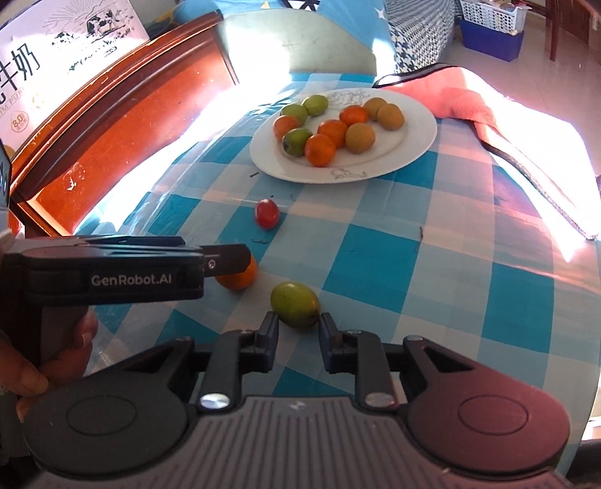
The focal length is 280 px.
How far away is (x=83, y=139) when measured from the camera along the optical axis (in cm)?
28.4

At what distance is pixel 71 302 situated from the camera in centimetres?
8.3

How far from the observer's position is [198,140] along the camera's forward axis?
1.280 feet

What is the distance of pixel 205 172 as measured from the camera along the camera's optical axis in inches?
12.66

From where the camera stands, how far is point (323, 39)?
1.173 ft

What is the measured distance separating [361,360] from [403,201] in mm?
171

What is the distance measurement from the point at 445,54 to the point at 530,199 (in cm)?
111.7

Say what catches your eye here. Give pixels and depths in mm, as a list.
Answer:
- red tomato [267, 213]: 226 mm
- pink towel [462, 98]: 232 mm
- red-brown wooden board [112, 124]: 318 mm
- white plate [421, 132]: 241 mm
- green fruit [295, 303]: 145 mm

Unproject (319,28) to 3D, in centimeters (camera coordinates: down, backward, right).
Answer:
(-36.0, -34.2, 3.7)

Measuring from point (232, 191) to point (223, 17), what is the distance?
0.408m

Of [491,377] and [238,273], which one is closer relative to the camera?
[491,377]

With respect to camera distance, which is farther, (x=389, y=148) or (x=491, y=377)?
(x=389, y=148)

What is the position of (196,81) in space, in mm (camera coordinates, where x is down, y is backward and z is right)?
(-314, -419, -184)

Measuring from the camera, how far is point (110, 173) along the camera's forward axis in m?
0.343

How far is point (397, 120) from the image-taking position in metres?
0.252

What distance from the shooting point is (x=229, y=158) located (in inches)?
12.69

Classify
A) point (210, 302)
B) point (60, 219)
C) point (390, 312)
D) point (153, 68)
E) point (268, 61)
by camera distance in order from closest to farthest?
point (390, 312) < point (210, 302) < point (60, 219) < point (153, 68) < point (268, 61)

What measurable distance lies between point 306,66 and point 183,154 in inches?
10.51
